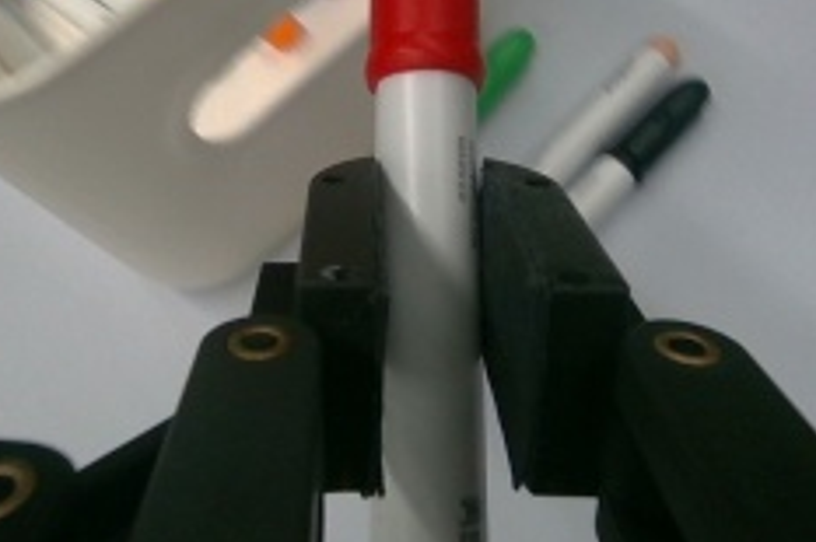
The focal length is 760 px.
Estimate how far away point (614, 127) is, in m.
0.272
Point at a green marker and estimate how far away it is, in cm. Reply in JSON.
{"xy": [509, 50], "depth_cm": 29.0}
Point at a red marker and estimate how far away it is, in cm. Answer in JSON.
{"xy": [422, 68], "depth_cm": 9.7}
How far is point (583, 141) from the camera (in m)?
0.268
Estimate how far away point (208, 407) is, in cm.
6.1
